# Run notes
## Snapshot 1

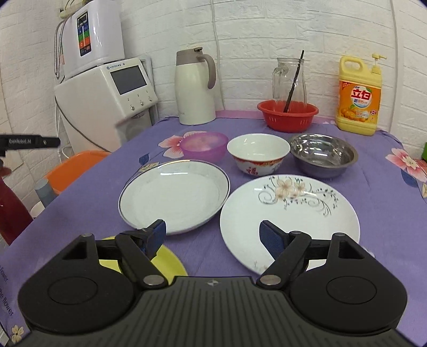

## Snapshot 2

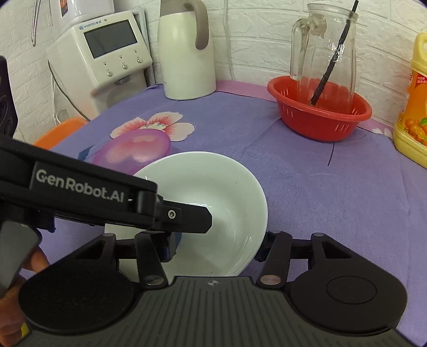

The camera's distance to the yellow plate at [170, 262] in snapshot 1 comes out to 20.5cm.
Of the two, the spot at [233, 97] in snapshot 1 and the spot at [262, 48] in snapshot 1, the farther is the spot at [233, 97] in snapshot 1.
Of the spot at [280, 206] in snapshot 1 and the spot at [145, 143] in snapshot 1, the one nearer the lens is the spot at [280, 206] in snapshot 1.
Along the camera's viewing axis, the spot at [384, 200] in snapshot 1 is 25.0cm out.
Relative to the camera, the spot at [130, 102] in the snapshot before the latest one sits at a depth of 63.1cm.
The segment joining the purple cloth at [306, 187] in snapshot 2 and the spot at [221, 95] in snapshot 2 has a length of 30.6cm.
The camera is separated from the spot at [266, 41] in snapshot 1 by 53.8cm.
